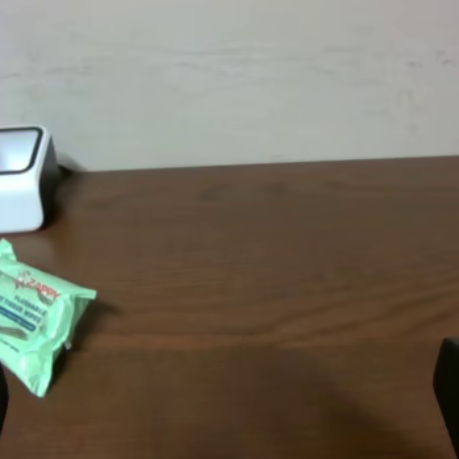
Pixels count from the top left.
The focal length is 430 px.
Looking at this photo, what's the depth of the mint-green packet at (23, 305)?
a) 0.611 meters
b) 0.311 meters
b
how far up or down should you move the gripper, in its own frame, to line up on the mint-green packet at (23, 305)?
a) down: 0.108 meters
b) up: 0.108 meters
a
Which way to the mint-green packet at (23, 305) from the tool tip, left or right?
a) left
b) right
a
